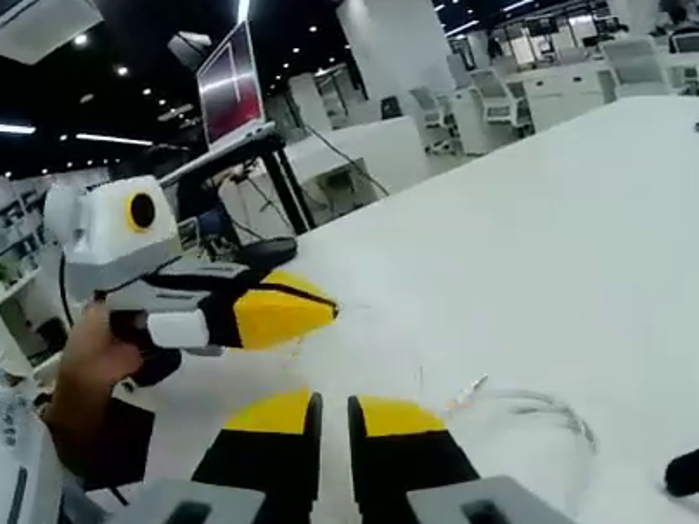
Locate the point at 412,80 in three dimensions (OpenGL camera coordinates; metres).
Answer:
(0.823, 2.289, -4.185)

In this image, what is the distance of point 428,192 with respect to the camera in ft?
1.76

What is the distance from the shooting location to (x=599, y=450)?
11.6 centimetres

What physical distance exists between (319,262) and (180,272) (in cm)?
22.8

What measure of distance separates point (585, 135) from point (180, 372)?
0.70m

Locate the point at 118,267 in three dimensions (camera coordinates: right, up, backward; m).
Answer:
(-0.136, -0.005, -0.186)

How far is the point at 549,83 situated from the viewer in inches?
86.59

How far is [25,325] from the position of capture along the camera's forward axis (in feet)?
8.71

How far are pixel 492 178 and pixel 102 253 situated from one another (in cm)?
48.4

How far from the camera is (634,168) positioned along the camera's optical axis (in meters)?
0.34

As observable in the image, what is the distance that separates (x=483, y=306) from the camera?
0.25m

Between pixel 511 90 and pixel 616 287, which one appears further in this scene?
pixel 511 90

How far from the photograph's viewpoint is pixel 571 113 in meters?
2.13

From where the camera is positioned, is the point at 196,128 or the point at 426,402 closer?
the point at 426,402

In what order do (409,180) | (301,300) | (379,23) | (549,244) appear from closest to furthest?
(301,300), (549,244), (409,180), (379,23)

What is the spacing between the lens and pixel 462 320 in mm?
243

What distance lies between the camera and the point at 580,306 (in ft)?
0.66

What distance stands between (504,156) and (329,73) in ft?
17.32

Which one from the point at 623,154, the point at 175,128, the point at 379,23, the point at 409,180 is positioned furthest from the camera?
the point at 175,128

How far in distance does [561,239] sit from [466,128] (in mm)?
3575

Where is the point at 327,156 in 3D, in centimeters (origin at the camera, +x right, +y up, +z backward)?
(-12.1, 60.0, -201.9)

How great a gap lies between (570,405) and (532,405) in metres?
0.02

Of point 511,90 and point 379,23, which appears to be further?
point 379,23
